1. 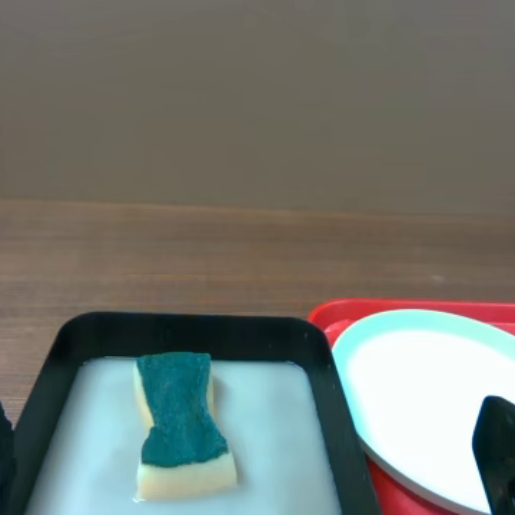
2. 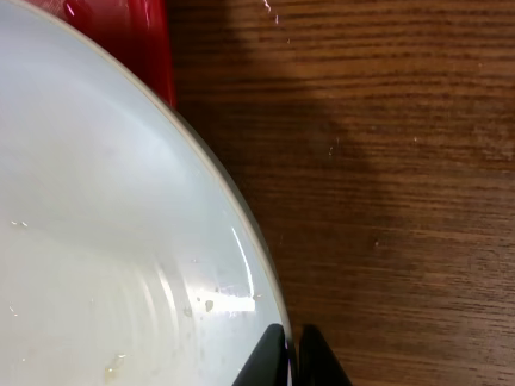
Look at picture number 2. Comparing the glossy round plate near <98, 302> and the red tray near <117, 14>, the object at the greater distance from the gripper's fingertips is the red tray.
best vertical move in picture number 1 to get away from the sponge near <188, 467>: up
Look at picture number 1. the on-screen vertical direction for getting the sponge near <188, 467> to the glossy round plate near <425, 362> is up
